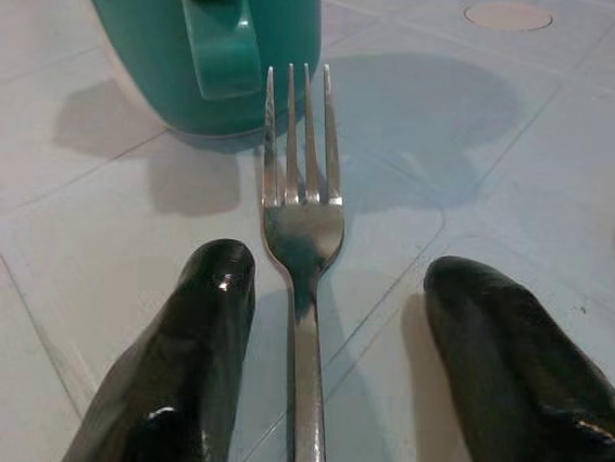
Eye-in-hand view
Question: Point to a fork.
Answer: <302, 227>

